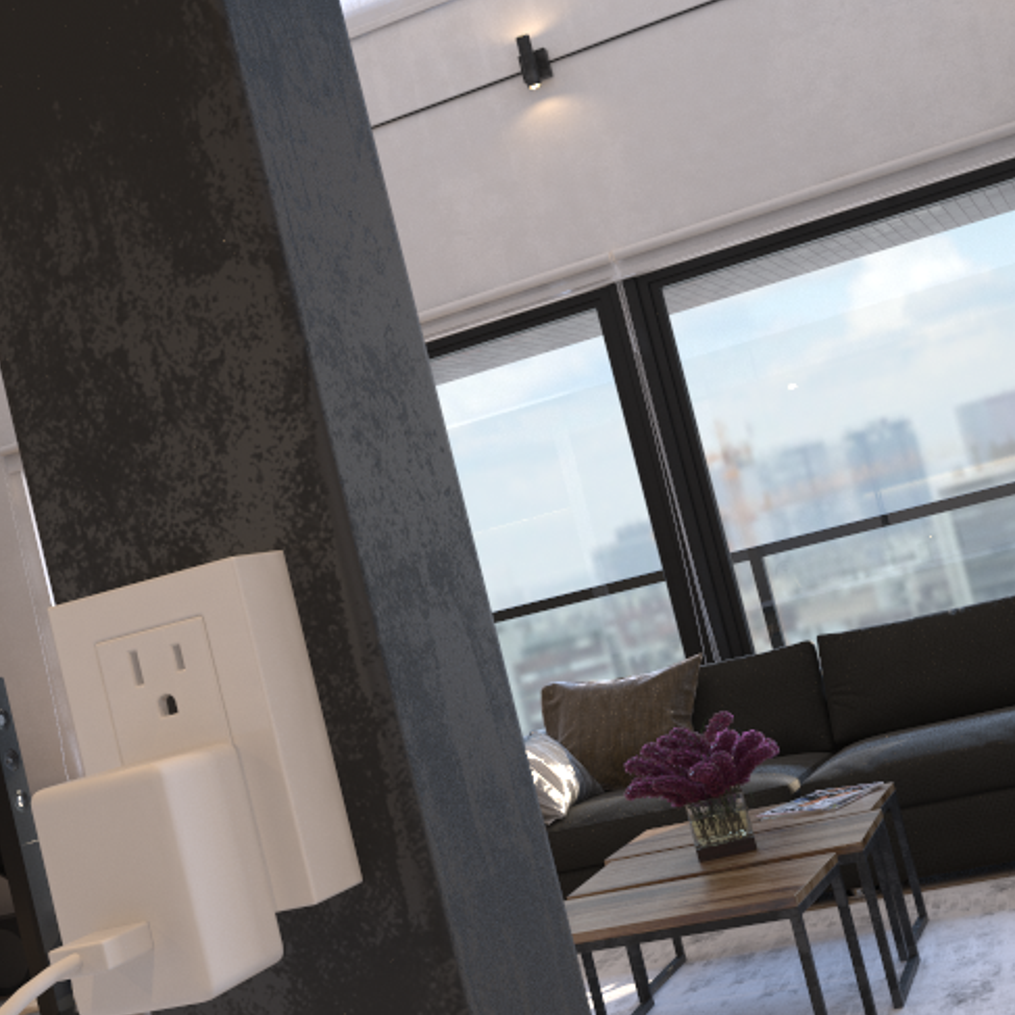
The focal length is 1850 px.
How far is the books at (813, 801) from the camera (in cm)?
452.1
